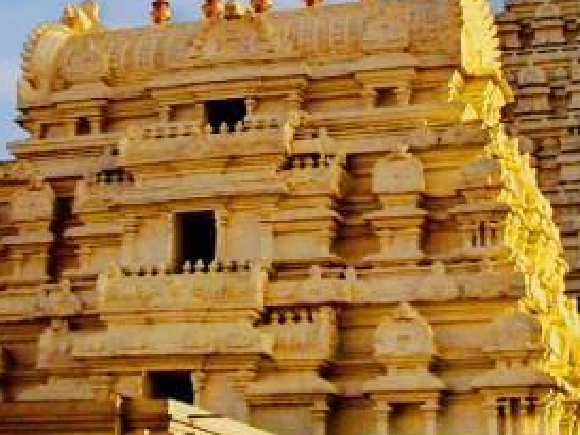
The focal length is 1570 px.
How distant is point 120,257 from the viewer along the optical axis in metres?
29.2

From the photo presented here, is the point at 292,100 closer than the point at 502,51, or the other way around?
the point at 292,100

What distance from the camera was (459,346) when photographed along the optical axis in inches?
1044

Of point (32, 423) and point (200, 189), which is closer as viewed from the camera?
point (32, 423)

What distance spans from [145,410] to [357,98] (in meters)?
12.0

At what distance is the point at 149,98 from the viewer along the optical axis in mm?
31603

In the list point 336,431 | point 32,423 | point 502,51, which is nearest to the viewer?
point 32,423

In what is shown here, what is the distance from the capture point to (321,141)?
95.3 ft

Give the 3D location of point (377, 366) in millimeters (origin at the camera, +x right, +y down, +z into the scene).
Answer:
(1441, 2484, 26720)

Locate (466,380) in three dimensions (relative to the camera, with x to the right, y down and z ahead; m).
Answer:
(2.85, 2.65, 26.15)

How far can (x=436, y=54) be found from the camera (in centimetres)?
2984

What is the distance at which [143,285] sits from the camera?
27.9 m

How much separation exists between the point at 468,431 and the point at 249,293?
4.33m

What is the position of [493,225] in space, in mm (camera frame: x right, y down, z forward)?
(3466, 133, 27329)

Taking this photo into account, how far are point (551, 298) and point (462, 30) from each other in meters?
5.24

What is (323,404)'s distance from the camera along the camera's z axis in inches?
1034

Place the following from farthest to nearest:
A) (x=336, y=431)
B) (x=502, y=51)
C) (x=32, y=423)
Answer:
(x=502, y=51) → (x=336, y=431) → (x=32, y=423)

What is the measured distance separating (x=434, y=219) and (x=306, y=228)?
2.25 m

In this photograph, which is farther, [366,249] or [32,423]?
[366,249]

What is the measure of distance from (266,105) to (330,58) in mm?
1542

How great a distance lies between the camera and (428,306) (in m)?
27.0

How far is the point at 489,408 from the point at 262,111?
8.07 m

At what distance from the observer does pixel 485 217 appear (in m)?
27.3
